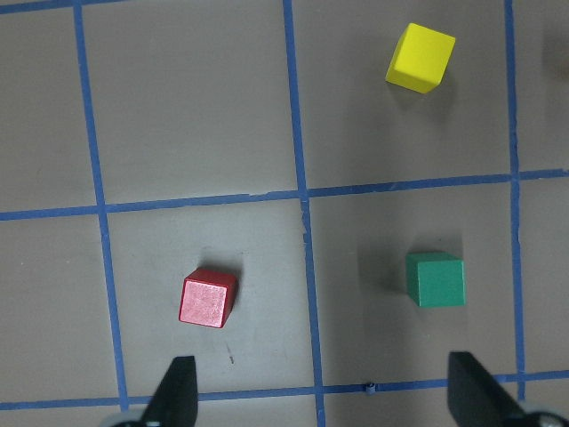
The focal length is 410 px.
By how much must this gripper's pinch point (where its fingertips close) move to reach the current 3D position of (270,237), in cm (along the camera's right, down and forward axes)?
(-3.3, -3.0, 32.2)

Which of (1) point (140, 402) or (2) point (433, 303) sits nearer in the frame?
(2) point (433, 303)

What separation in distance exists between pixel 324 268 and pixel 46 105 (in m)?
0.38

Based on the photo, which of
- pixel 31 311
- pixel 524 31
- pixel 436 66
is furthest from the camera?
pixel 31 311

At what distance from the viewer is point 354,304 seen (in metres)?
0.49

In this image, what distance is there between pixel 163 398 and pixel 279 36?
42.5 centimetres

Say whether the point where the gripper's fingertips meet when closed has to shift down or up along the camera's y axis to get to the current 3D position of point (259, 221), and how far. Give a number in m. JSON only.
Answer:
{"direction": "up", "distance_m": 0.048}

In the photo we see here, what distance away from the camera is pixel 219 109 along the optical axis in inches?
18.52

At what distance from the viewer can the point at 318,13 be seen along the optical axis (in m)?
0.46

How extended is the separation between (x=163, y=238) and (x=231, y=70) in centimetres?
21.1

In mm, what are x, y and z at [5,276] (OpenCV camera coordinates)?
(-343, 77, 498)

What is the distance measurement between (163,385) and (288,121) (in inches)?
14.96

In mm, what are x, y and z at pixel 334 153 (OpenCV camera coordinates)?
(53, -68, 470)

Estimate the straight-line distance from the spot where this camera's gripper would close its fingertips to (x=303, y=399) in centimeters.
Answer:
37.8

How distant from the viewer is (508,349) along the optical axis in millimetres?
484

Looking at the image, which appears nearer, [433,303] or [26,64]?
[433,303]

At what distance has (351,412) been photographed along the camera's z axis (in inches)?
19.60

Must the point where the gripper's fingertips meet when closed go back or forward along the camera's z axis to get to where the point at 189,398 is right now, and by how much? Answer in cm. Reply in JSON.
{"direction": "back", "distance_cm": 2.4}

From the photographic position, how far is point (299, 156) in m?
0.47

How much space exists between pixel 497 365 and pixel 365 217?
0.774ft

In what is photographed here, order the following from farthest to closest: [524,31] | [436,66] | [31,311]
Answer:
[31,311] > [524,31] > [436,66]

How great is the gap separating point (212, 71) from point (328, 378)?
0.39m

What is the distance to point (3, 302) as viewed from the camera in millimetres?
501

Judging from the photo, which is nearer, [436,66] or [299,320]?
[436,66]

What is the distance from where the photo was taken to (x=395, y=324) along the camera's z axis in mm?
486

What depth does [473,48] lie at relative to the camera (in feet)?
1.49

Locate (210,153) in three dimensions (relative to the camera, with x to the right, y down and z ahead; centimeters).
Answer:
(-9.0, -6.9, 47.5)
